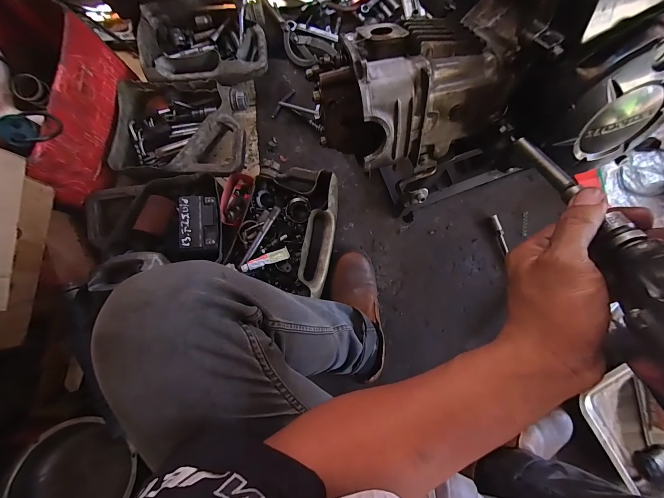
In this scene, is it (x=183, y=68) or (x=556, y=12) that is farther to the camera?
(x=183, y=68)

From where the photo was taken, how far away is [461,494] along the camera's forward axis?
27.1 centimetres

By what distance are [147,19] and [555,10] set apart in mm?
906

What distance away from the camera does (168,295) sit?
0.794 ft

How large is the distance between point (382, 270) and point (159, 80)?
0.692m

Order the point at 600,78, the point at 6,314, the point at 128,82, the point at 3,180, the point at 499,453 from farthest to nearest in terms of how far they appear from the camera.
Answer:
the point at 128,82
the point at 499,453
the point at 6,314
the point at 3,180
the point at 600,78

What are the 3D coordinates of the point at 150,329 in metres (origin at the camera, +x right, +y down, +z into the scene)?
(-0.144, 0.064, 0.230)

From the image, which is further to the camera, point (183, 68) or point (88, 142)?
point (183, 68)

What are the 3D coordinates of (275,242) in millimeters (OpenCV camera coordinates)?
(-127, -14, 651)

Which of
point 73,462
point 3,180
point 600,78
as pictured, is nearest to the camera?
point 600,78

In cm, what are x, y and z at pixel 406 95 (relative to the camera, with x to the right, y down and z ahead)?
(6.7, -13.8, 26.1)

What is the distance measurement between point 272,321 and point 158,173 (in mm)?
559

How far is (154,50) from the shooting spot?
2.455 feet

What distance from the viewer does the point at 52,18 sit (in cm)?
55.8

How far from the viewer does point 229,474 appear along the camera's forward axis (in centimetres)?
18.2

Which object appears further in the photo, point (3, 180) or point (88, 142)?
point (88, 142)

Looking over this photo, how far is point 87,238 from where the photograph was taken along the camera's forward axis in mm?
655

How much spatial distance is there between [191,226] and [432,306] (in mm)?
557

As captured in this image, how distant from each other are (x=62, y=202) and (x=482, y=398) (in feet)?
2.666

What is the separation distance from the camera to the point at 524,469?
1.573 ft

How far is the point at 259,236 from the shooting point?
636 millimetres

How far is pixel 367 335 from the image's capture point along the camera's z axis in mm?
516

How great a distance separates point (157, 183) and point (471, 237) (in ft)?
2.437
